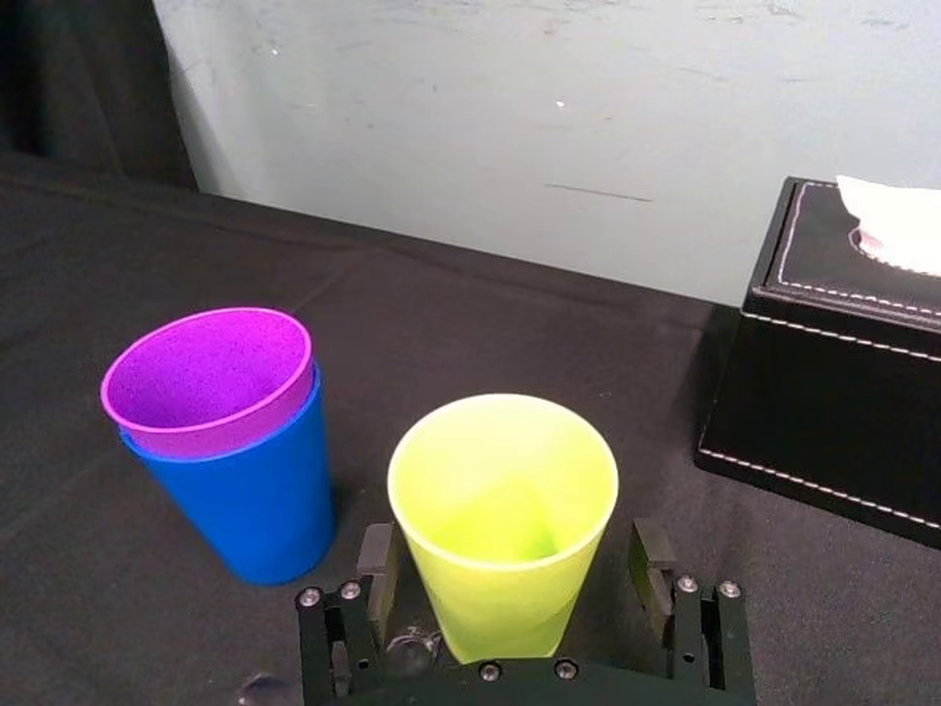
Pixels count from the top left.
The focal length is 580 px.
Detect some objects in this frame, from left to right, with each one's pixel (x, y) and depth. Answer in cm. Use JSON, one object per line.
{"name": "purple plastic cup", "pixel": [218, 381], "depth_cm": 21.8}
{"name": "blue plastic cup", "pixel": [265, 508], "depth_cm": 19.1}
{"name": "yellow plastic cup", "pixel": [503, 505], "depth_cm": 20.6}
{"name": "black tissue box", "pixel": [828, 394], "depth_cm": 21.7}
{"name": "white tissue", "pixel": [900, 227], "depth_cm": 22.2}

